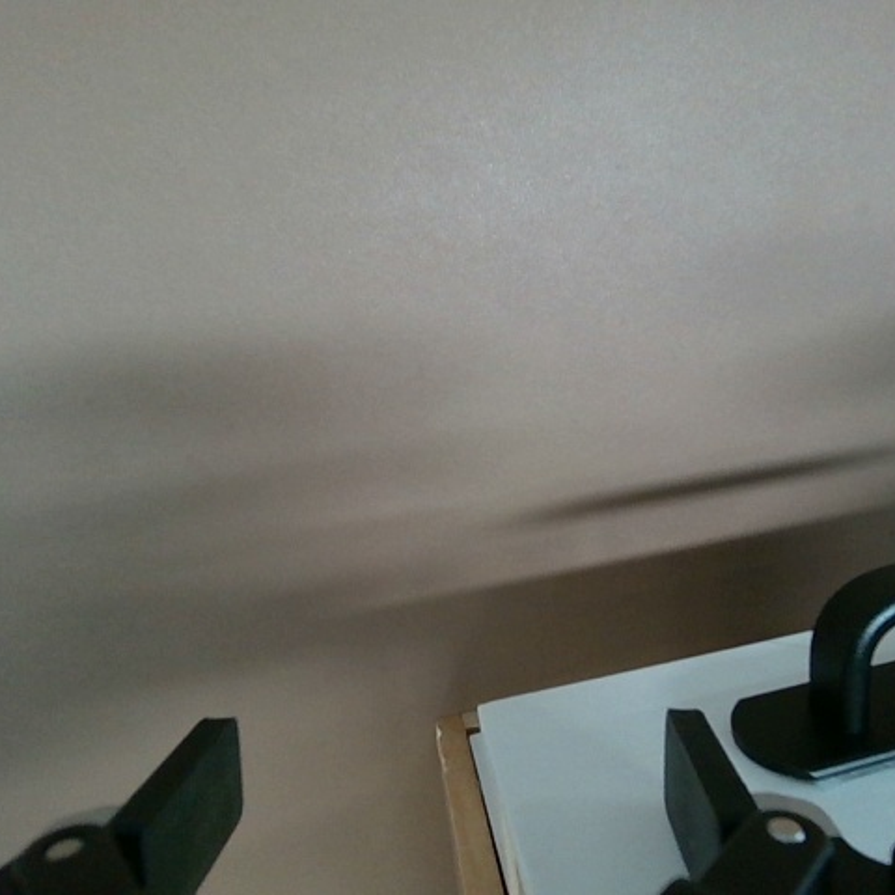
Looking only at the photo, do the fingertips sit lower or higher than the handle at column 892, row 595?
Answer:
lower
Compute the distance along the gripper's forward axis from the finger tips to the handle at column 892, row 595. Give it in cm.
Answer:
approximately 4.8 cm
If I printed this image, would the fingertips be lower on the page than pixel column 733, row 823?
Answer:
no
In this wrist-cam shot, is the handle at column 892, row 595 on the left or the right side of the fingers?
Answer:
right
